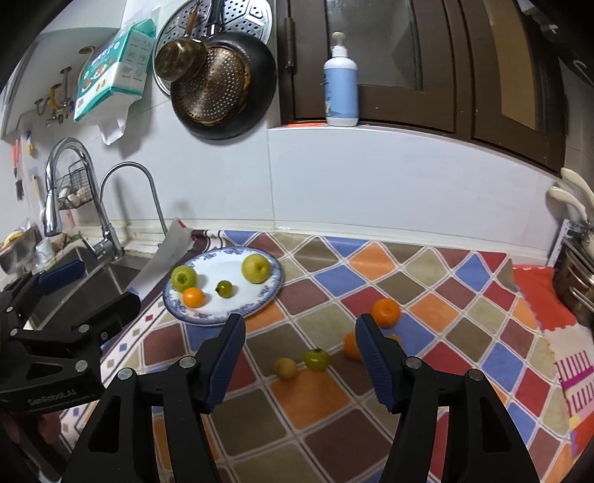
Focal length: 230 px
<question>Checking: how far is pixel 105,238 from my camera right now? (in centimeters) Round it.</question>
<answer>The depth is 48 cm.</answer>
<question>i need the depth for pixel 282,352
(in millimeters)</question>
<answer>I'd estimate 273 mm.</answer>
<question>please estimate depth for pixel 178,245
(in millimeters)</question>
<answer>461 mm from the camera.</answer>
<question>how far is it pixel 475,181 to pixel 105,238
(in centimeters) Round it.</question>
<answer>Around 92 cm.</answer>
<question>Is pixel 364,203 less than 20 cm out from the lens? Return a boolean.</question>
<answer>false</answer>
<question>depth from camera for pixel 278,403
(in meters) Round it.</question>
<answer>About 0.21 m from the camera.</answer>
